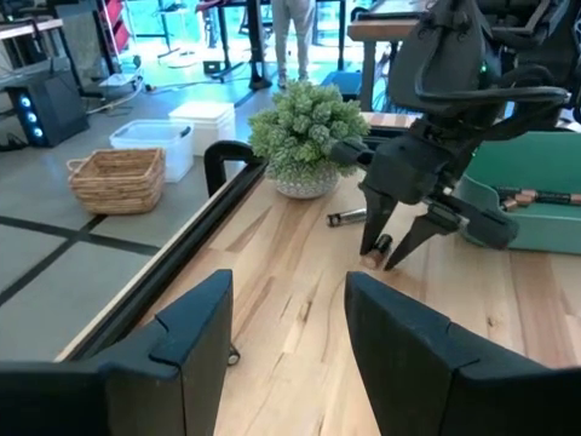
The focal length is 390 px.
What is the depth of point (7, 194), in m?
2.471
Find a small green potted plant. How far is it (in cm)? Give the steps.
Location: (310, 120)
Opposite edges: (266, 172), (352, 101)
Apparent span = √((352 − 266)² + (172 − 101)²) = 112 px
Actual span ≈ 13.1 cm
Distance = focal length × actual span / apparent span = 390 × 13.1 / 112 = 45.6 cm
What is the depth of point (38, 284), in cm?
172.1
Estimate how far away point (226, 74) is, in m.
4.393
